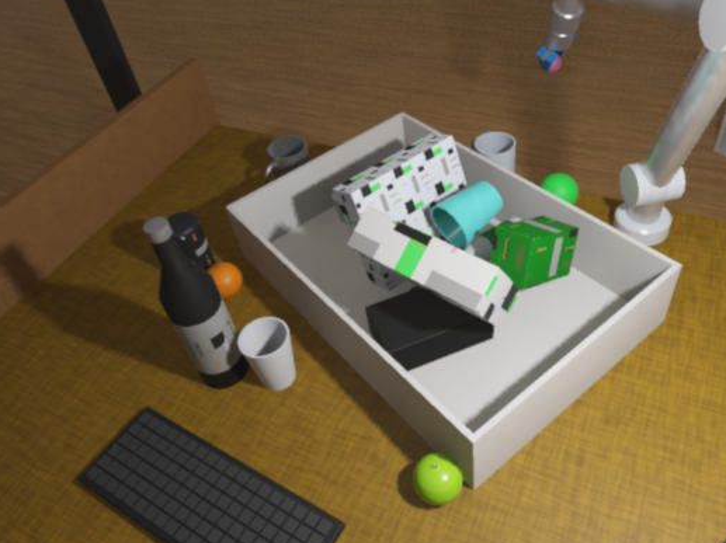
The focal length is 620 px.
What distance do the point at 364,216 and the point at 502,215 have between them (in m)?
0.361

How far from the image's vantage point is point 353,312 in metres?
1.019

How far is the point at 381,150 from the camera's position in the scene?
122.0cm

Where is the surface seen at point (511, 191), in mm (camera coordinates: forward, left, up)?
(1049, -255, 137)

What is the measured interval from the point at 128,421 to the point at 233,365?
0.177 meters

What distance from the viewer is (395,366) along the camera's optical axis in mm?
789

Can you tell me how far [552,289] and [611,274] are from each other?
93 millimetres

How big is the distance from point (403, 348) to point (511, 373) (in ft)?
0.535

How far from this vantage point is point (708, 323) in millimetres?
914

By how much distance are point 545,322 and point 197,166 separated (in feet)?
2.768

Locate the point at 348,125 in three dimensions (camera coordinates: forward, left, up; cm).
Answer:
(259.6, 5.9, 61.5)

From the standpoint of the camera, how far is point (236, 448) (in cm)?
87.6

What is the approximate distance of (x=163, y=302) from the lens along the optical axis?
82.5 cm

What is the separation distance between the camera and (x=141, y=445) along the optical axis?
883mm

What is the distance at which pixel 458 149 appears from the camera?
1.111 meters

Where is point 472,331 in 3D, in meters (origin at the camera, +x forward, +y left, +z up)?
(0.913, -0.162, -0.089)

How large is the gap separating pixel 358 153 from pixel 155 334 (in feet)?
1.625

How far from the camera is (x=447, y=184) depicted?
1024mm

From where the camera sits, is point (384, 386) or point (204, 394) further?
point (204, 394)
